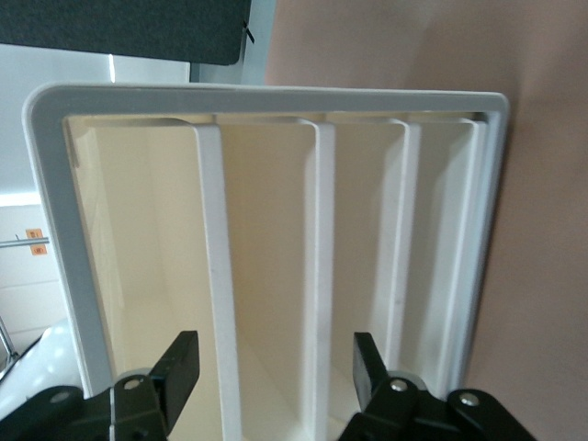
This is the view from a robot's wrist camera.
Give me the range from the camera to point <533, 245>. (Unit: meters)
Approximately 0.259 meters.
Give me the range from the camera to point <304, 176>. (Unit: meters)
Approximately 0.214 meters.
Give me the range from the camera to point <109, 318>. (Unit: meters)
Approximately 0.189 meters.
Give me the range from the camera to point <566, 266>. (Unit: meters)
Approximately 0.241 meters.
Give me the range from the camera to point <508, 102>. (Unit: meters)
Approximately 0.253 meters.
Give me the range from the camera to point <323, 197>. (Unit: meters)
Approximately 0.207 meters.
